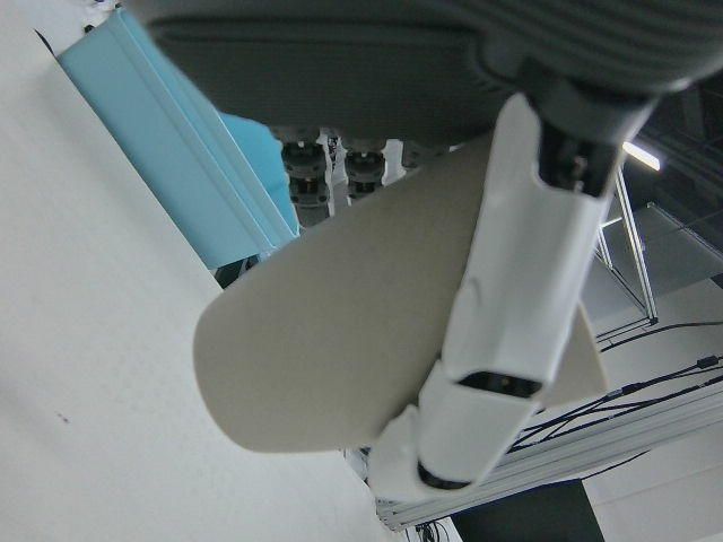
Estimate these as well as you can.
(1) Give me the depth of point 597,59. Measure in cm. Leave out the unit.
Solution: 6.1
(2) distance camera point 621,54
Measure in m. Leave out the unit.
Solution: 0.060
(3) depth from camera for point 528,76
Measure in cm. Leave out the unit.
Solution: 7.4
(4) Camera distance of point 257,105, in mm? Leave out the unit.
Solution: 92
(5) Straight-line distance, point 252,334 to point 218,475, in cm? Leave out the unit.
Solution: 46.6
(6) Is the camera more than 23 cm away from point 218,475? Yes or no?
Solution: Yes.
